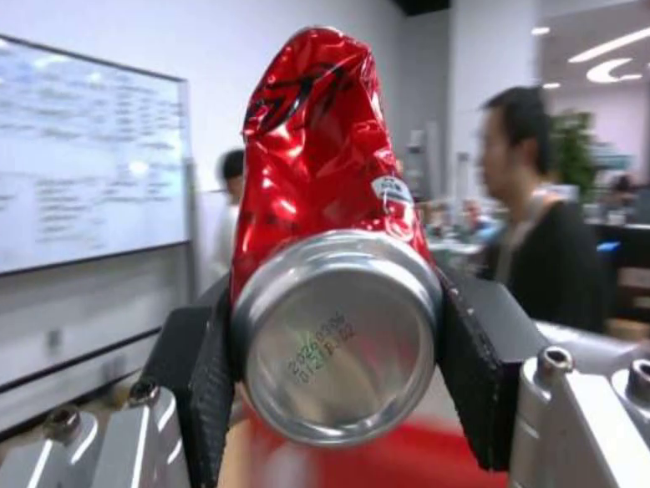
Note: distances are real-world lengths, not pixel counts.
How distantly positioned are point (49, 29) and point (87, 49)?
0.711 feet

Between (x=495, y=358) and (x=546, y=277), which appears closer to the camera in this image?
(x=495, y=358)

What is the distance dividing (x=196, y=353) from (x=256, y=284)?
0.019 m

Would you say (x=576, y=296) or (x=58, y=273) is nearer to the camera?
(x=576, y=296)

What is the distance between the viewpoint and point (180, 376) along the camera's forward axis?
8.0cm

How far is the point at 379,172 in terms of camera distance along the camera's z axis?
111 mm

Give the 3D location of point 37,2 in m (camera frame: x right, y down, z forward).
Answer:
(-1.548, -0.978, 2.087)

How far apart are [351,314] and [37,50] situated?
2543 mm

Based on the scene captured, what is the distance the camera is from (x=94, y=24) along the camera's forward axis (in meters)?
2.369

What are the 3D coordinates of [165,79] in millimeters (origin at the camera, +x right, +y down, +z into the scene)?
(-1095, -840, 2725)

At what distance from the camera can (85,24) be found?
7.602 feet

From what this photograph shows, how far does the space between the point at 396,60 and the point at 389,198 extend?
6503mm

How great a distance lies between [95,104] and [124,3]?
589 mm

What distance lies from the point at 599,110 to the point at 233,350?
662.1 cm

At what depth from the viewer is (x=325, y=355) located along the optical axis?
0.326 ft

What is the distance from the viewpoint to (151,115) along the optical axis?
2644 mm

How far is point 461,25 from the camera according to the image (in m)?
5.631

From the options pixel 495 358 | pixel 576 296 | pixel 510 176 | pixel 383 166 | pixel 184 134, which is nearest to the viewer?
pixel 495 358

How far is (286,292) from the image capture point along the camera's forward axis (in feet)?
0.306

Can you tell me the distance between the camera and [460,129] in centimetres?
571.3

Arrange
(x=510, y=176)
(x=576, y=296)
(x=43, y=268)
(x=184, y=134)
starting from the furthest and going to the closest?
(x=184, y=134), (x=43, y=268), (x=510, y=176), (x=576, y=296)

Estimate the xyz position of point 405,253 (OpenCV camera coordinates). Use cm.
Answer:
(1.9, 0.2, 9.7)

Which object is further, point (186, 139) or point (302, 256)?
point (186, 139)
